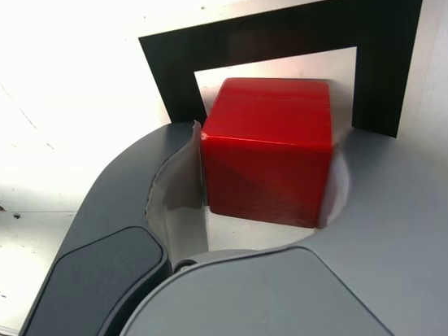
width (the red cube): 4.0 cm
the red cube depth: 10.0 cm
